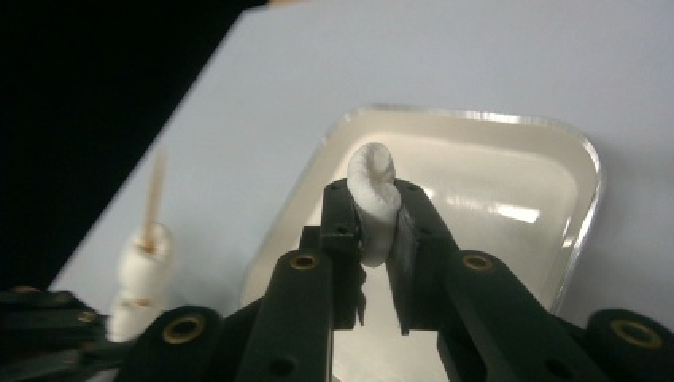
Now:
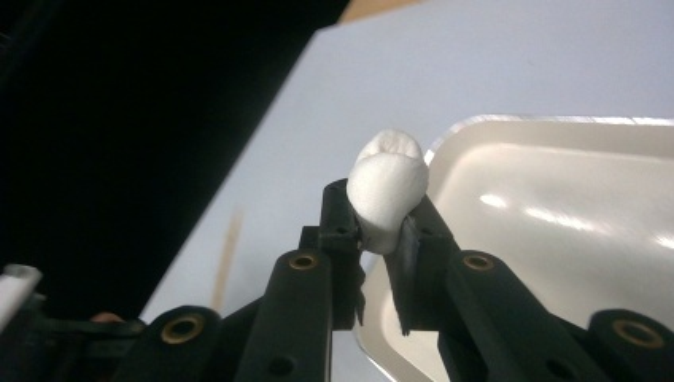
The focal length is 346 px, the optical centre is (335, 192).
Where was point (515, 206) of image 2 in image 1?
hidden
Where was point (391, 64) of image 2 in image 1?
[307, 51]
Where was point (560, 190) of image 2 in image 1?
[428, 176]
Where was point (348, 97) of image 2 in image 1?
[266, 82]
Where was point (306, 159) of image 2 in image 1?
[220, 142]
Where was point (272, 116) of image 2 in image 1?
[193, 97]
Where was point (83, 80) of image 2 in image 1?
out of view
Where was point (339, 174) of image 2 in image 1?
[249, 157]
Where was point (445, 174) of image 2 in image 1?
[339, 159]
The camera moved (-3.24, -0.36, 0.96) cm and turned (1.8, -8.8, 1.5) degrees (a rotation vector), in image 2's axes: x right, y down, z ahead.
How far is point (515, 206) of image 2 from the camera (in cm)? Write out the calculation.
In image 1: hidden, so can't triangulate
Depth ≈ 18.1 cm
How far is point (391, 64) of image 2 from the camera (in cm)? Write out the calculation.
In image 1: (307, 51)
Lens distortion: small
Without the rotation = (307, 51) rotated by (-1.8, 8.8, -1.5) degrees = (357, 64)
Shift in x = 357 − 391 = -34 px
Pixels from centre = 357 − 335 = 22 px
Depth = (focal length × move right − pixels from centre × move ahead) / shift = (346 × (-3.24) − 22 × 0.96) / (-34) = (-1121.04 − 21.12) / (-34) = -1142.16 / (-34) = 33.6 cm
